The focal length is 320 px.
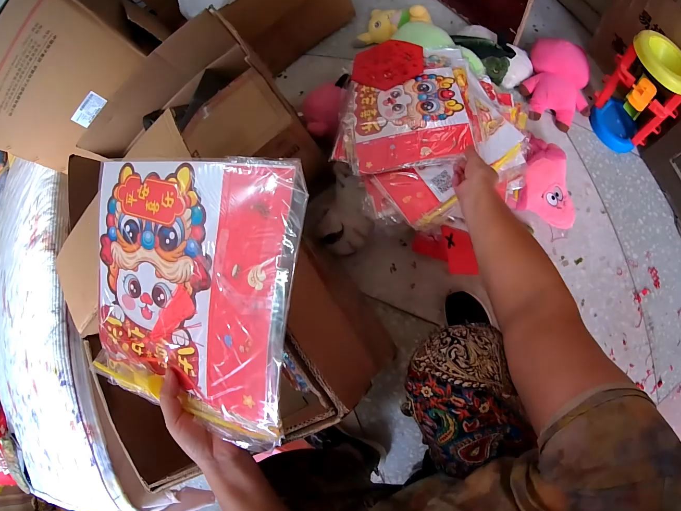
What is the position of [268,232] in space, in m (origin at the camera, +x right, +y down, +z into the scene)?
(-0.054, -0.017, 0.235)

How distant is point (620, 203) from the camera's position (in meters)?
0.57

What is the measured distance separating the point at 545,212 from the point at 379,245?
0.38m

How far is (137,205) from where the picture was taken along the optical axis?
26.1cm

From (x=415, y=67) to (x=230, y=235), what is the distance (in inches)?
20.83

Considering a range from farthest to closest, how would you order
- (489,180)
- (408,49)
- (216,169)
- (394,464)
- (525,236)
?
(394,464)
(408,49)
(489,180)
(525,236)
(216,169)

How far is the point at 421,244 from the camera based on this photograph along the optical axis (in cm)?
62.5

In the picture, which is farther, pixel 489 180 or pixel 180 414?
pixel 489 180

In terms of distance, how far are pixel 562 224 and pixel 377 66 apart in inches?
20.49

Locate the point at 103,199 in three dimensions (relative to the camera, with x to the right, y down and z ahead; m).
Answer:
(-0.254, -0.056, 0.268)

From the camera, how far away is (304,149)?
61.0 cm

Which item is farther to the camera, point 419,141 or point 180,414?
point 419,141

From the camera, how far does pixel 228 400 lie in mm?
239

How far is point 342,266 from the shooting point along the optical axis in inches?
28.52

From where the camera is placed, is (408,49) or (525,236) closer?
(525,236)

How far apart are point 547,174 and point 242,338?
0.65 metres

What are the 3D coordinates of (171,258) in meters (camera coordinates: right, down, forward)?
(-0.153, 0.003, 0.260)

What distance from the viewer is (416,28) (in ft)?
1.94

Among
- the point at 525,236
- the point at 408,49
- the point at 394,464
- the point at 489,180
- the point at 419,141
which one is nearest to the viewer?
the point at 525,236

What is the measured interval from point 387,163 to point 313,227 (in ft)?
0.74

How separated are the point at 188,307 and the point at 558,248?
0.72 metres

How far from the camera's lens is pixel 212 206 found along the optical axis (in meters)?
0.25

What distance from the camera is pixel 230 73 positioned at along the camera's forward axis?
647 millimetres
